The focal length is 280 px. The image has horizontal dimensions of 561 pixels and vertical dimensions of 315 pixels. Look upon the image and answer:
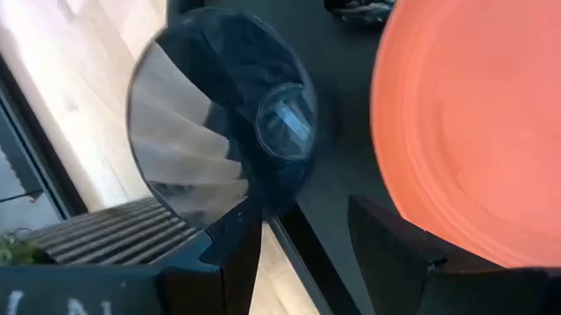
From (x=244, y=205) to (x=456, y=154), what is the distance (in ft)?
0.450

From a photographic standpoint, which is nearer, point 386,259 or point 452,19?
point 386,259

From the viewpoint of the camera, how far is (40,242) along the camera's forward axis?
6.69 inches

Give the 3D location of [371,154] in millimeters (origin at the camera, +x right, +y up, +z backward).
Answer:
(61, 4, -195)

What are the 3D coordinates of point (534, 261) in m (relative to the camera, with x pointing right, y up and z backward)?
(0.135, -0.054, -0.150)

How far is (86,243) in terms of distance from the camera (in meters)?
0.182

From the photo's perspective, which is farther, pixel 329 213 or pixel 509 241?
pixel 329 213

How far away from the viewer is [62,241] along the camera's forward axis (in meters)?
0.176

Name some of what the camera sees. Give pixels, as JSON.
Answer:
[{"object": "dark cup", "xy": [210, 114]}]

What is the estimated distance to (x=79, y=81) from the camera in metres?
0.279

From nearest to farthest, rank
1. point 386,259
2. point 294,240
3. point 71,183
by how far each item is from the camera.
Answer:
point 386,259 → point 294,240 → point 71,183

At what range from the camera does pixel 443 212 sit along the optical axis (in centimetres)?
16.1

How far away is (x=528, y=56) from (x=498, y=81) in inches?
0.69

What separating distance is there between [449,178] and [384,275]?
11.3cm

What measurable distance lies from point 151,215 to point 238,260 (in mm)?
195

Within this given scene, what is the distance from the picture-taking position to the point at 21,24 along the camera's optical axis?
293 millimetres

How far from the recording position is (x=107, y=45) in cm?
26.0

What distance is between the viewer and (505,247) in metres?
0.154
